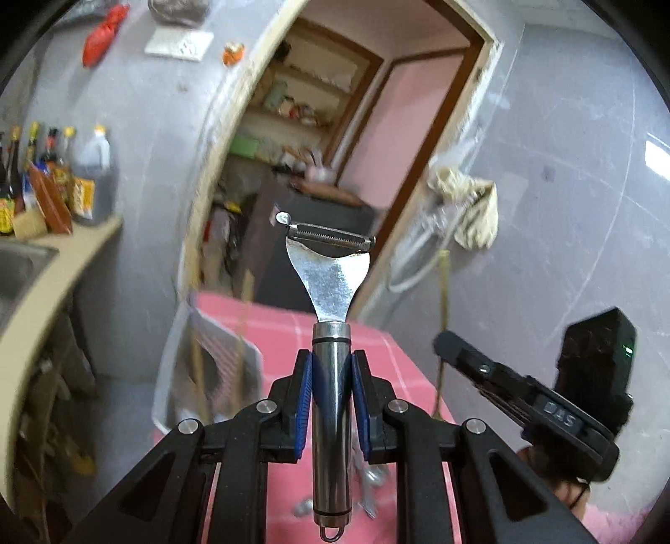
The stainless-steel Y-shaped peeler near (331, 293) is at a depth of 13.3 cm.
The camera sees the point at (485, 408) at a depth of 65.6 cm.
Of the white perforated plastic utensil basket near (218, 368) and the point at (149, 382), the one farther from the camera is the point at (149, 382).
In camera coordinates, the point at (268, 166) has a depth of 174.2 cm.
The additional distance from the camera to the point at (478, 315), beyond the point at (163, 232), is 14.3 cm.
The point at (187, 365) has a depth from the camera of 17.2 cm.
